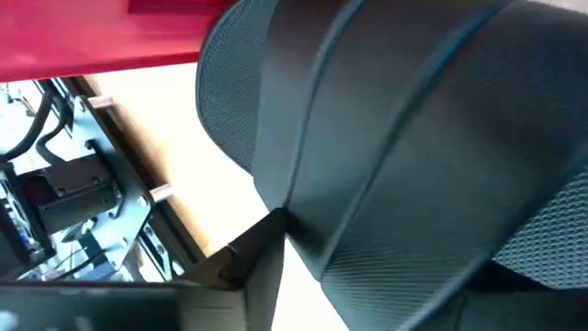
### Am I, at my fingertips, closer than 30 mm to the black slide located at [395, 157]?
No.

